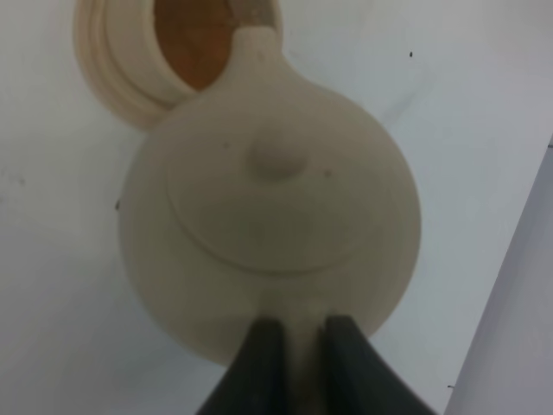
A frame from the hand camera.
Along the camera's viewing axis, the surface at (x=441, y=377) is 44 cm out.
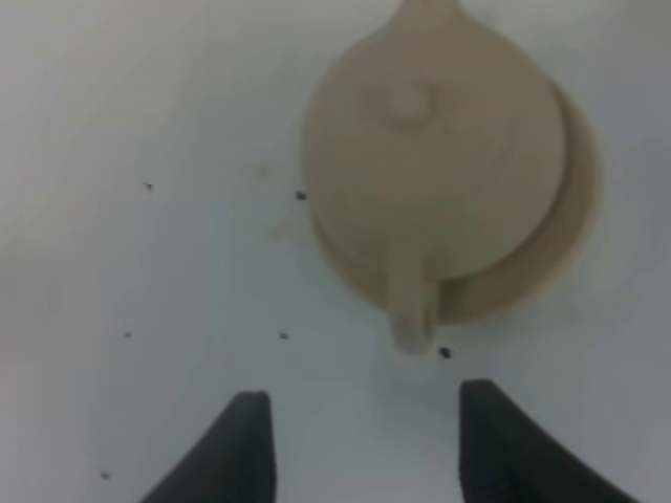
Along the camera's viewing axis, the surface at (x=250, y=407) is 11 cm out.
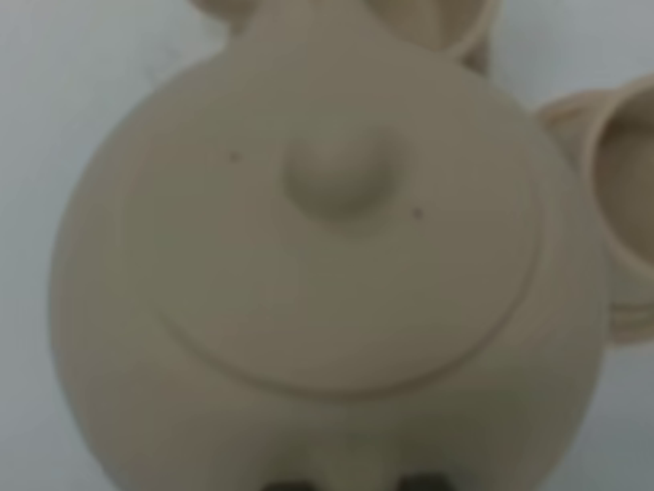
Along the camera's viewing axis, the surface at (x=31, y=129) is 26 cm out.
